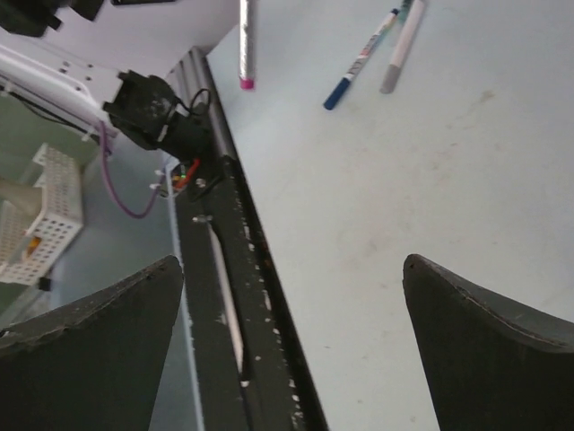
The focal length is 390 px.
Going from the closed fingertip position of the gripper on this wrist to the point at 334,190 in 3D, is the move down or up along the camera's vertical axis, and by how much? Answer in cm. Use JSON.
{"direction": "up", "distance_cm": 4.5}

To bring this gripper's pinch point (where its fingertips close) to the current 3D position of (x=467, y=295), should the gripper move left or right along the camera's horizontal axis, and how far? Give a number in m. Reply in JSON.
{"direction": "right", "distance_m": 0.044}

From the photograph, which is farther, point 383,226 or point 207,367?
point 207,367

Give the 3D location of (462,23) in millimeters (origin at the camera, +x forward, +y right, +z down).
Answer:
(392, 181, -197)

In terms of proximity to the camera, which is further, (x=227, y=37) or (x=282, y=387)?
(x=227, y=37)

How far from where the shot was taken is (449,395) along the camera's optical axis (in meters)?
0.104

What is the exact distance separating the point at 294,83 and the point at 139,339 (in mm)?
480

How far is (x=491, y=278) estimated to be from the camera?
0.285m

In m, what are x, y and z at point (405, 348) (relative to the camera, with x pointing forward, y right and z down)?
(0.305, 0.095, 0.106)

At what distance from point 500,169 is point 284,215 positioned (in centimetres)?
22.7

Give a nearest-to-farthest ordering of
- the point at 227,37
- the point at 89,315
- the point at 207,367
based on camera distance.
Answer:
the point at 89,315
the point at 207,367
the point at 227,37

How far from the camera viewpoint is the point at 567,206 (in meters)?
0.271

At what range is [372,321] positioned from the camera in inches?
13.08

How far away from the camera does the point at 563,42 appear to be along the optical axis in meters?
0.317

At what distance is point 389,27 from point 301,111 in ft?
0.474

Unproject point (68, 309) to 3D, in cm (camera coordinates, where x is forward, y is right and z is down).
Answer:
(9.3, -5.3, 2.3)

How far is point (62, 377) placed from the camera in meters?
0.074

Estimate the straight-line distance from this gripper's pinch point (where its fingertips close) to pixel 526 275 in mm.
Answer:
210

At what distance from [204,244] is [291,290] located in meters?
0.170

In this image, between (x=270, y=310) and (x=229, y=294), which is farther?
(x=229, y=294)

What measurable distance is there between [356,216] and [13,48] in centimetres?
45.6

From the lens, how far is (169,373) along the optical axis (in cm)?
46.6

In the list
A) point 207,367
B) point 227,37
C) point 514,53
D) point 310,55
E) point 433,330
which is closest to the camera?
point 433,330

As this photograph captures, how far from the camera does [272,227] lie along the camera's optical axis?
455 millimetres

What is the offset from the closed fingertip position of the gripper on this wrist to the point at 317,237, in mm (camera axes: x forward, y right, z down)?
(257, 31, 5)

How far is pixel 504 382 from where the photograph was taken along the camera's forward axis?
0.076m

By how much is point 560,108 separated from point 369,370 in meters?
0.260
